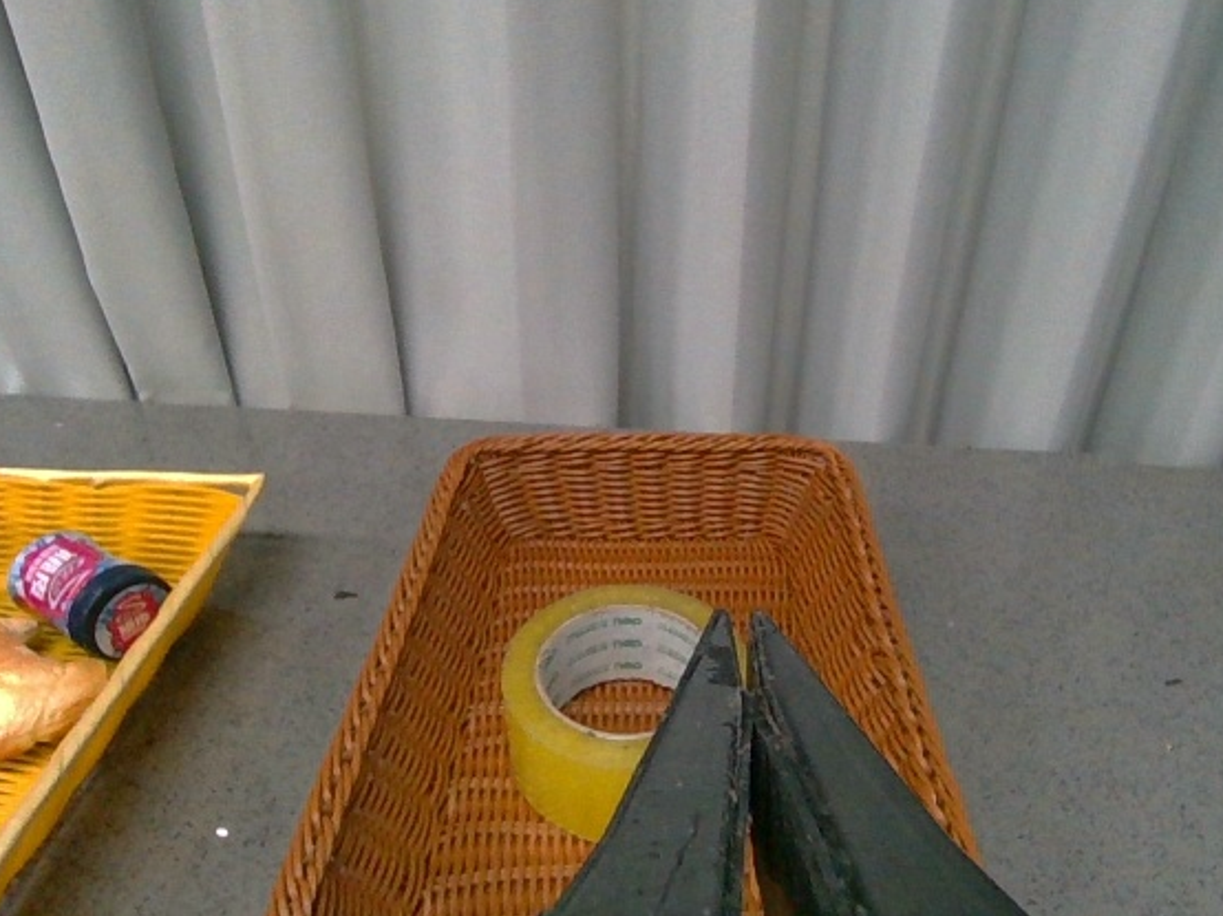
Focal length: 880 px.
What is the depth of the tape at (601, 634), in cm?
39.9
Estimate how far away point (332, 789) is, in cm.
32.9
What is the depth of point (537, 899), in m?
0.348
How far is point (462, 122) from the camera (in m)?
0.587
